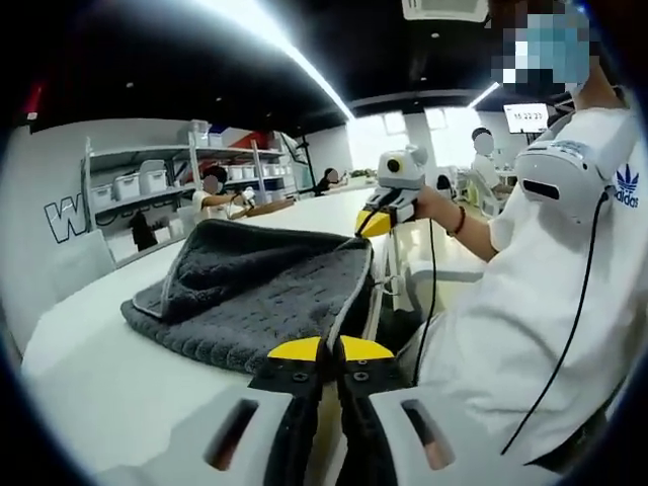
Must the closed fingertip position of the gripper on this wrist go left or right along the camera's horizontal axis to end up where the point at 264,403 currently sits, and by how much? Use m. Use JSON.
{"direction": "left", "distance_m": 0.019}

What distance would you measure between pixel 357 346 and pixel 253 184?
3.87m

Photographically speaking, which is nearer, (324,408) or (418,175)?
(324,408)

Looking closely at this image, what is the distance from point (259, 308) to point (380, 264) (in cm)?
16.6

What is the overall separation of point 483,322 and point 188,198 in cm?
331.7

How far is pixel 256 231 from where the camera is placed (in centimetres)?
25.9

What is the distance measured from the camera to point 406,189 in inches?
12.75

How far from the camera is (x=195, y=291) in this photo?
208 millimetres

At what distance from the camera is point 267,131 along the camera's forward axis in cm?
438.0

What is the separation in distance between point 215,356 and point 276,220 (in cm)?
83.7

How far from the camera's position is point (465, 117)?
3.90 metres

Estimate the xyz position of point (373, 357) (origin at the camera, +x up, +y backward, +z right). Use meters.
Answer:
(-0.052, -0.087, 0.021)

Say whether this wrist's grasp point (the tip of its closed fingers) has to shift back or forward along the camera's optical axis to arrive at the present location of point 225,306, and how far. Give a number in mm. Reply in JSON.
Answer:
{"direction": "forward", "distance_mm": 88}

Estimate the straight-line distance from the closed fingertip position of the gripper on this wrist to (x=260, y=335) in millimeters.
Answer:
61

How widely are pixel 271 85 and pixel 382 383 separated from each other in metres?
3.94

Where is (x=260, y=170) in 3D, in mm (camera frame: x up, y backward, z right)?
(1327, -3594, -1223)

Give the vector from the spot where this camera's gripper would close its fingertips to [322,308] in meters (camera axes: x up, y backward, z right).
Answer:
(-0.003, -0.047, -0.002)

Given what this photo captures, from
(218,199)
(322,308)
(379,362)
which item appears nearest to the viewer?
(379,362)

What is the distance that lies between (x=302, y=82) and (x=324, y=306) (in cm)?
400.8

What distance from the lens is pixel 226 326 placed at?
0.17 meters

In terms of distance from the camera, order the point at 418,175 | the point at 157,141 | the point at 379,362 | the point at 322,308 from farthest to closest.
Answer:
the point at 157,141 > the point at 418,175 > the point at 322,308 > the point at 379,362

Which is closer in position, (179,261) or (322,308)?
(322,308)

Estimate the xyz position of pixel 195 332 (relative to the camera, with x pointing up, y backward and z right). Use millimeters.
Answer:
(-83, -161, -125)

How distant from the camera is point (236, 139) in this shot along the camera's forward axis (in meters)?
3.65

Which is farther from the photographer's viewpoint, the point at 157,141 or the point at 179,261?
the point at 157,141

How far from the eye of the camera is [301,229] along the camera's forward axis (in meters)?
0.62

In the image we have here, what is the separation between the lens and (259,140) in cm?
409.3
